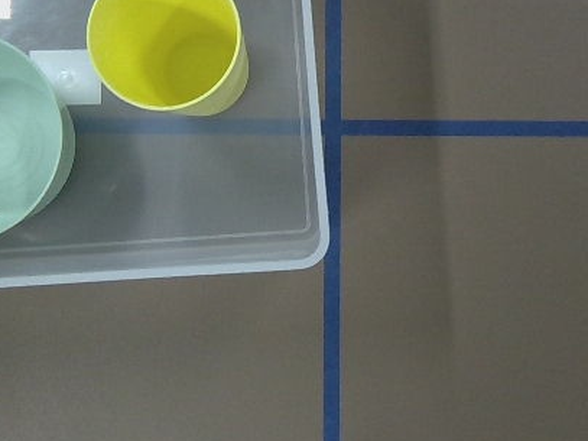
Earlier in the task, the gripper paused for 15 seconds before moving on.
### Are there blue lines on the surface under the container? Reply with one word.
Yes

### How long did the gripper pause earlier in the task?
The gripper paused for 15 seconds.

### I'd like the distance from the camera to the spot at pixel (65,236).
41.7 cm

### What's the distance from my viewpoint to the yellow cup at (169,35)?
39.9 cm

### Estimate depth: the spot at pixel (228,382).
40.9 cm

### Estimate the distance from the camera to the spot at pixel (556,430).
39.2 cm

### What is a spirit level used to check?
Whether a surface is level or plumb

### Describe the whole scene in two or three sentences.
A clear plastic bin with a pale rim sits on a brownish-grey surface marked with crossing blue lines. Inside it are a yellow cup and a pale green round container that is partly cut off at the left edge. The right side of the surface is empty.

